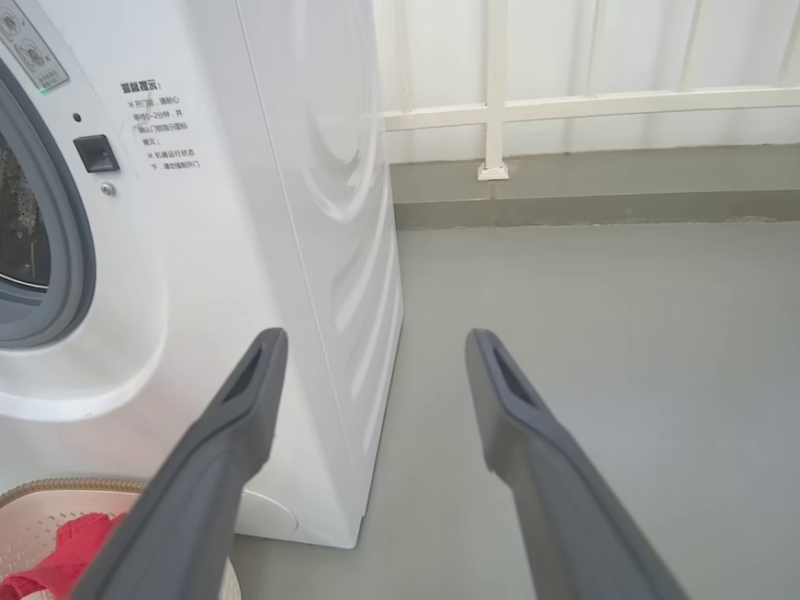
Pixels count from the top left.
Input: If only the right half of the picture were blacked out, would the basket seen at (8, 532) be mostly blacked out too?
(A) no
(B) yes
Output: A
Input: Turned upside down by a half turn, would the image show the printed notice in its right half?
(A) no
(B) yes
Output: B
Input: Between saying the printed notice is on the photo's right and saying it is on the photo's left, which is the mistake, the first or the second?
(A) the second
(B) the first
Output: B
Input: What sign is the basket seen at (8, 532)'s horizontal offset from centre if rightward counts as positive, negative or positive?
(A) positive
(B) negative
Output: B
